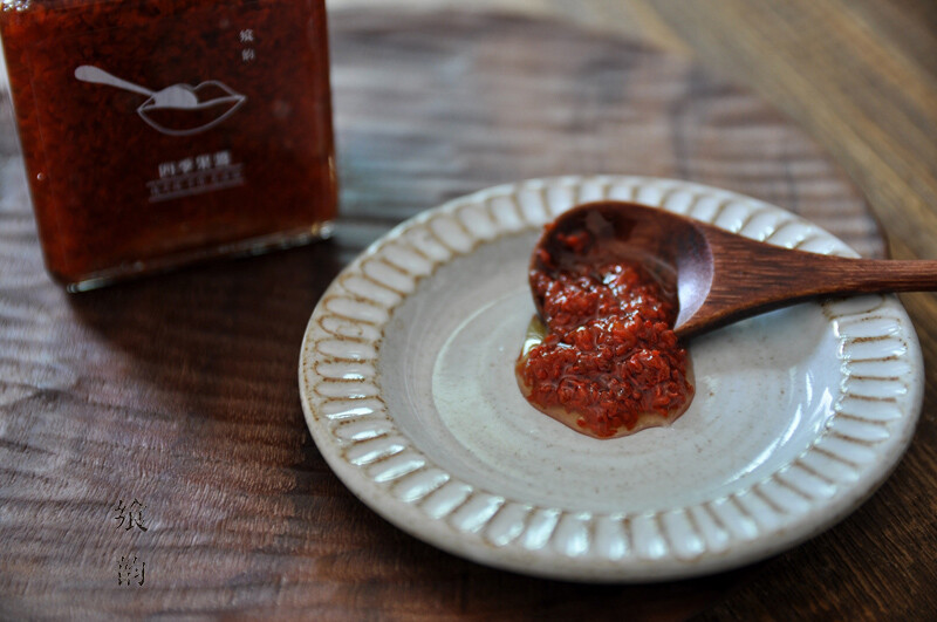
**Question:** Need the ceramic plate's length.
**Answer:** 0.152 meters

